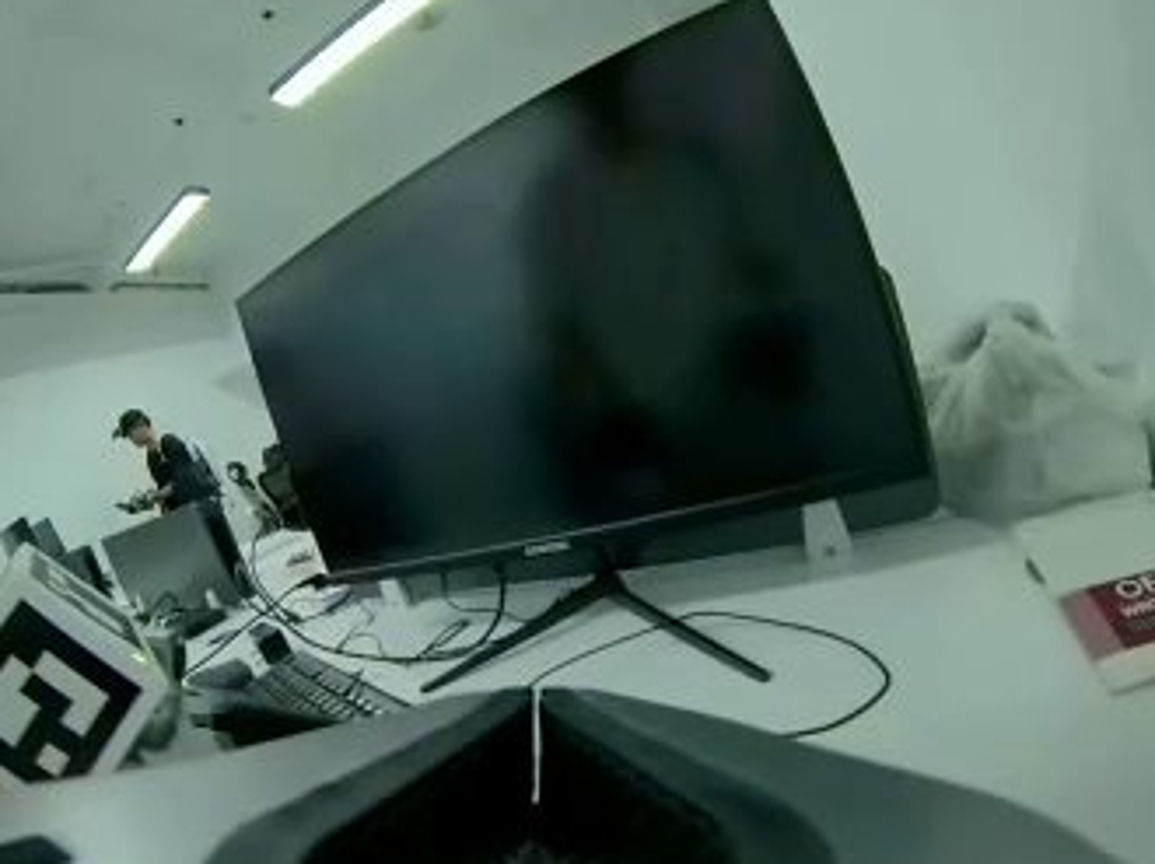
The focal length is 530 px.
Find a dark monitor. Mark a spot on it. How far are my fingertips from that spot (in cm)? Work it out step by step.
Where the fingertips would meet: pixel (513, 666), depth ≈ 10.7 cm
Dark monitor: pixel (610, 327), depth ≈ 38.5 cm
Ahead = object depth - fingertip depth = 38.5 - 10.7 = 27.8 cm
Right of the fingertips ≈ 5.4 cm
Down from the fingertips ≈ -12.0 cm
Straight-line distance = √(ahead² + right² + down²) = √(27.8² + 5.4² + (-12.0)²) = 30.8 cm
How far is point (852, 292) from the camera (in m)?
0.313
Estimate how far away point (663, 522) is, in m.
0.399
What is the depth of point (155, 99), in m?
2.392
